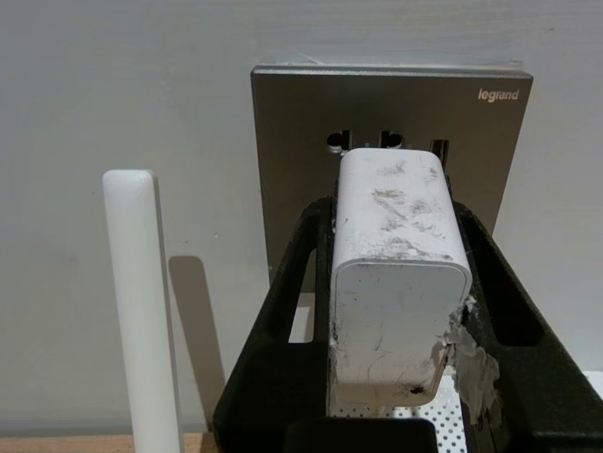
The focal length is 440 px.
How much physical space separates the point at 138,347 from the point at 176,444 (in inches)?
1.44

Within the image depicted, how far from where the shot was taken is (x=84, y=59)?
5.48 inches

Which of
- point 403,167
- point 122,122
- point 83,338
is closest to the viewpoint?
point 403,167

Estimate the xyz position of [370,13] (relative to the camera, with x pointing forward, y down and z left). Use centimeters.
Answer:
(12.8, -6.3, -2.1)

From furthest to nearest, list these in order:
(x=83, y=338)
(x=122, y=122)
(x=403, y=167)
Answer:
(x=83, y=338) > (x=122, y=122) > (x=403, y=167)

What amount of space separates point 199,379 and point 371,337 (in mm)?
133

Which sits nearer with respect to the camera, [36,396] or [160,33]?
[160,33]

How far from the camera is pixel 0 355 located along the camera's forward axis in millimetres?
205

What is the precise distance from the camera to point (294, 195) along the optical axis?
150 mm

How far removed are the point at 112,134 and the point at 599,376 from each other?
0.241 metres

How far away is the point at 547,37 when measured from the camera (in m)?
0.128

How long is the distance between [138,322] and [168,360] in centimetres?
1.6

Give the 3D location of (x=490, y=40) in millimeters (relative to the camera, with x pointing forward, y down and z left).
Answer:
(129, -58, -59)

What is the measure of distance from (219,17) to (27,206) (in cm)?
9.8

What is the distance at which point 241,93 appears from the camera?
0.142m

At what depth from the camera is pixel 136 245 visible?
125mm

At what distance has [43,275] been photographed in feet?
0.596

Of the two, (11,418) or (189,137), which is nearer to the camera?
(189,137)

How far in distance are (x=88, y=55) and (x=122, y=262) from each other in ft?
0.212

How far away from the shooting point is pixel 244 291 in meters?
0.183

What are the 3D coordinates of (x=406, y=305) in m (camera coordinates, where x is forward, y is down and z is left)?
(0.097, 0.018, -0.024)

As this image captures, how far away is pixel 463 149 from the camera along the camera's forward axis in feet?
0.454

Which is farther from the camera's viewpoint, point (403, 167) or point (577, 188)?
point (577, 188)
